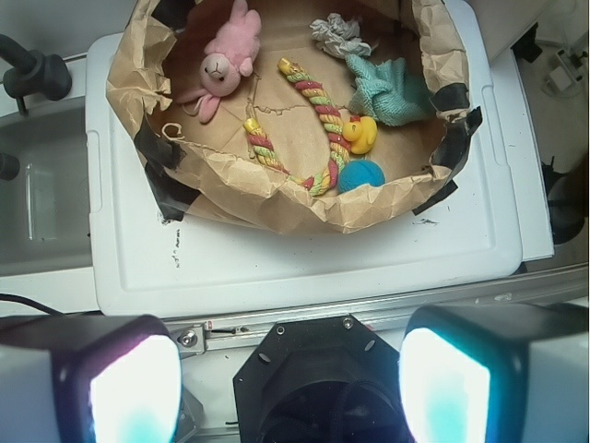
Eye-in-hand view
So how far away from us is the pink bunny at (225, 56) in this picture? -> roughly 27.5 cm
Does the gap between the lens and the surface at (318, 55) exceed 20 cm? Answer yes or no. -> yes
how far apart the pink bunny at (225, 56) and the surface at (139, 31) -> roughly 8.9 cm
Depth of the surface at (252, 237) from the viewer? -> roughly 29.2 cm
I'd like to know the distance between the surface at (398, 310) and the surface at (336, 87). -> roughly 22.2 cm
